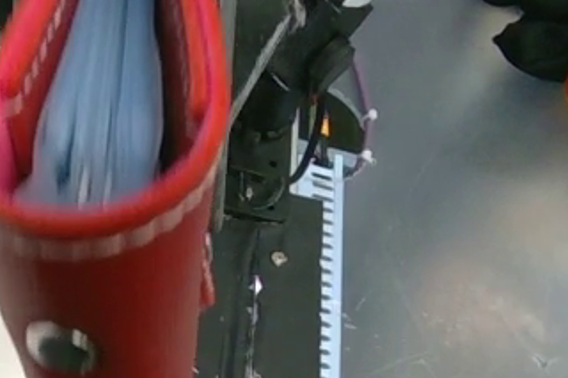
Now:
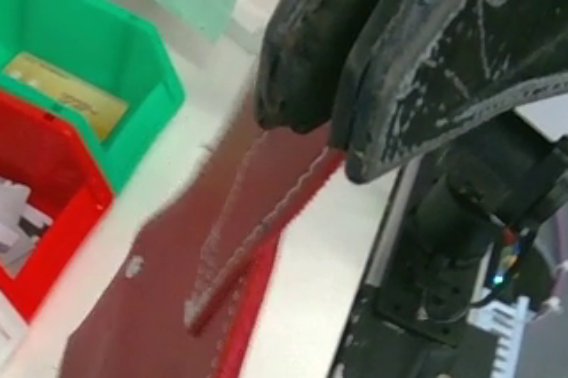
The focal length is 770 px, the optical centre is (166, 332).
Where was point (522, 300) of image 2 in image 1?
[337, 159]
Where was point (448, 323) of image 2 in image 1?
[272, 199]
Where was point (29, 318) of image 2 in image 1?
out of view
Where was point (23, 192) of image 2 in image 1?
out of view
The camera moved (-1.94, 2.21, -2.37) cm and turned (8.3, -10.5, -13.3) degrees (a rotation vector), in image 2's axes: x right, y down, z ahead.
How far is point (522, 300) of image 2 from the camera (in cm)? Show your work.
Match in image 1: (337, 159)
Lens distortion: small
Corrected for the turn = (337, 159) rotated by (-8.3, 10.5, 13.3) degrees = (512, 328)
Parallax in y = 328 - 300 = 28 px
Pixels from centre = 328 - 332 = -4 px
Depth = (focal length * move down - pixels from centre * move ahead) / parallax = (770 * 2.21 - (-4) * (-2.37)) / 28 = (1701.7 - 9.48) / 28 = 1692.22 / 28 = 60.4 cm
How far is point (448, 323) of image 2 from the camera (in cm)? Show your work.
Match in image 1: (272, 199)
Lens distortion: small
Corrected for the turn = (272, 199) rotated by (-8.3, 10.5, 13.3) degrees = (434, 353)
Parallax in y = 353 - 323 = 30 px
Pixels from centre = 353 - 332 = 21 px
Depth = (focal length * move down - pixels from centre * move ahead) / parallax = (770 * 2.21 - 21 * (-2.37)) / 30 = (1701.7 - (-49.77)) / 30 = 1751.47 / 30 = 58.4 cm
